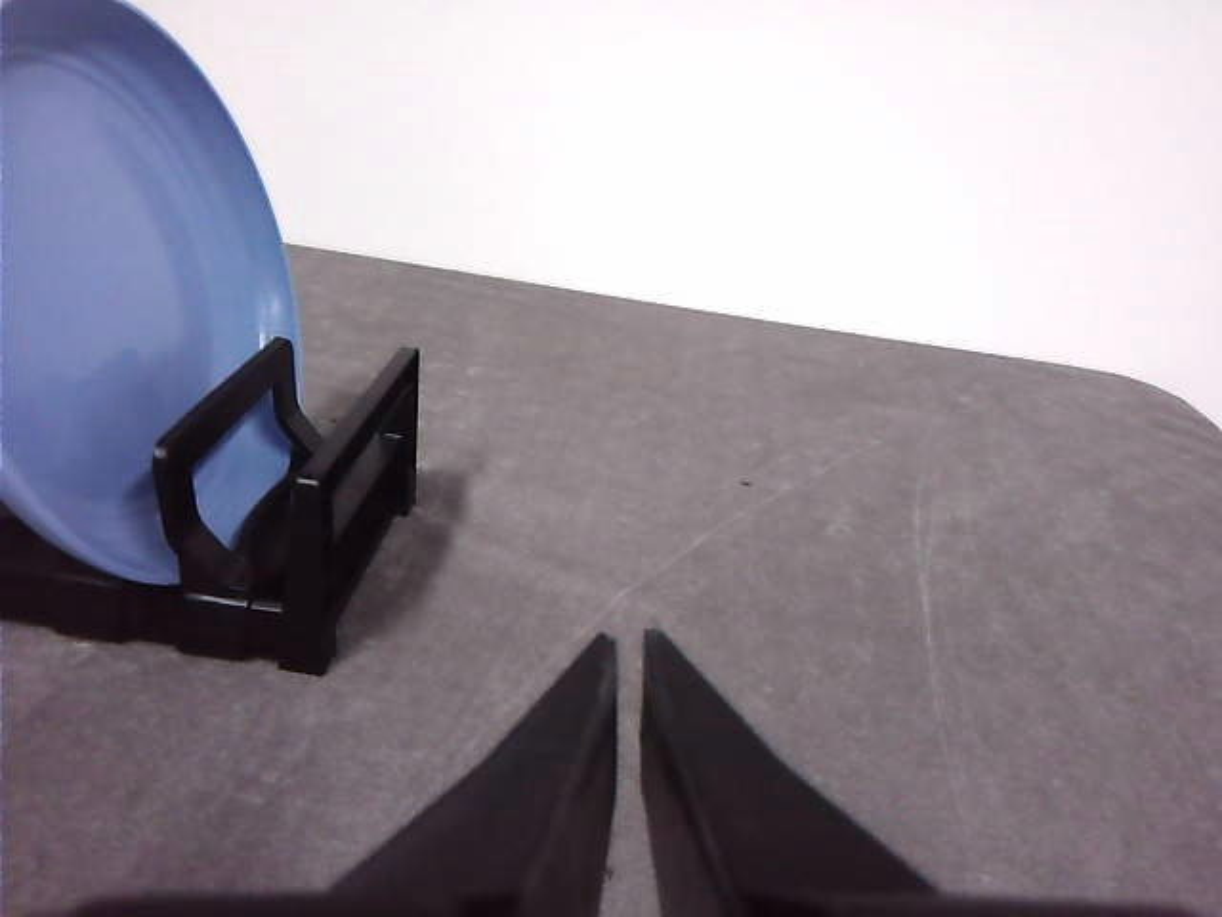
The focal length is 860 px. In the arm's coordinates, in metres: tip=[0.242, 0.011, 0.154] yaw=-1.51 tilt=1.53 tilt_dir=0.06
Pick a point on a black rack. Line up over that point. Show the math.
Black rack: pixel (264, 597)
Going straight down, the gripper lands: below the picture
Gap right in the picture ~ -0.118 m
Gap up in the picture ~ 0.155 m
Picture right, in the arm's axes = (cos(yaw), sin(yaw)) = (cos(-1.51), sin(-1.51)) = (0.061, -0.998)
Picture up, in the arm's axes = (-sin(yaw), cos(yaw)) = (0.998, 0.061)
Move = gap right * picture right + gap up * picture up = -0.118 * (0.061, -0.998) + 0.155 * (0.998, 0.061) = (0.147, 0.127) m
New position = tip + move = (0.242, 0.011) + (0.147, 0.127) = (0.389, 0.138) m
Length of the move = sqrt(0.147**2 + 0.127**2) = 0.194 m
Already lined up (within 0.02 m)? 0.194 >= 0.02, so no
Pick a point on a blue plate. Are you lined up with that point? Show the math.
Blue plate: pixel (142, 253)
Going straight down, the gripper lands: below the picture
Gap right in the picture ~ -0.184 m
Gap up in the picture ~ 0.231 m
Picture right, in the arm's axes = (cos(yaw), sin(yaw)) = (cos(-1.51), sin(-1.51)) = (0.061, -0.998)
Picture up, in the arm's axes = (-sin(yaw), cos(yaw)) = (0.998, 0.061)
Move = gap right * picture right + gap up * picture up = -0.184 * (0.061, -0.998) + 0.231 * (0.998, 0.061) = (0.219, 0.198) m
New position = tip + move = (0.242, 0.011) + (0.219, 0.198) = (0.461, 0.209) m
Length of the move = sqrt(0.219**2 + 0.198**2) = 0.295 m
Lined up (within 0.02 m)? 0.295 >= 0.02, so no
